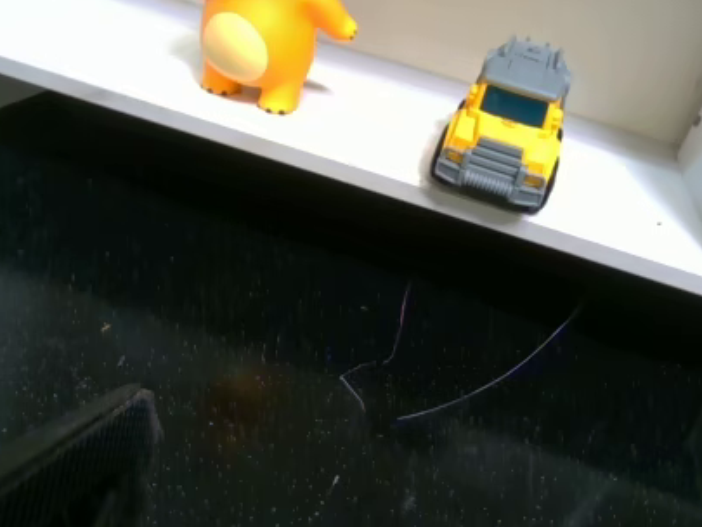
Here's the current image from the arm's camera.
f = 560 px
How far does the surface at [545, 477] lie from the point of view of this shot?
27.1 centimetres
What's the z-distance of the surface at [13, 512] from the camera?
7.0 centimetres
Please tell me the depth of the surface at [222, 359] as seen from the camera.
30.5 centimetres
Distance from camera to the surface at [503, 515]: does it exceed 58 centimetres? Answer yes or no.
no
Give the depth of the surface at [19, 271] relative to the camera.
33.6 centimetres
